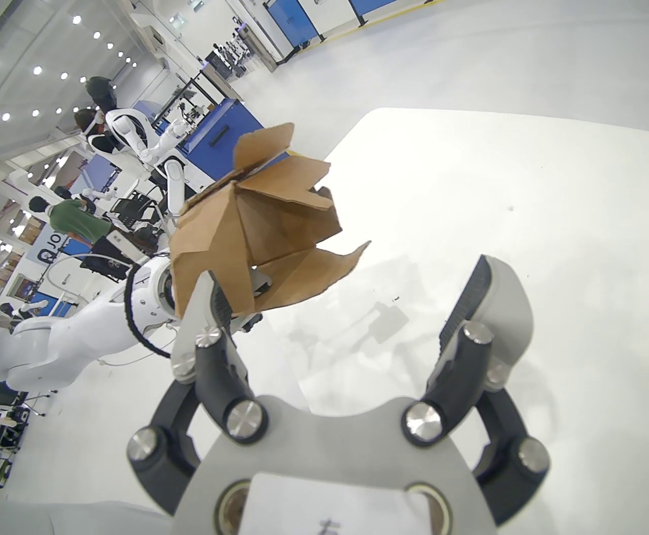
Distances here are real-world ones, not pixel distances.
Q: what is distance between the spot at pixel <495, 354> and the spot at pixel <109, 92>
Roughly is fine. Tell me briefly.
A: roughly 110 in
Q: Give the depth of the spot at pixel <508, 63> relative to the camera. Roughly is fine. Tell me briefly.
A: Its depth is about 58 in.
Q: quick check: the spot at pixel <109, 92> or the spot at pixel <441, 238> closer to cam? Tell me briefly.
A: The spot at pixel <441, 238> is nearer the lens.
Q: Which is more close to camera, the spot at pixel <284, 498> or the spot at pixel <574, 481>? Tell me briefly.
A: The nearer one is the spot at pixel <284, 498>.
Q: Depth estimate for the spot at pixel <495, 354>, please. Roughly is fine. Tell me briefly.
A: Around 3 in.
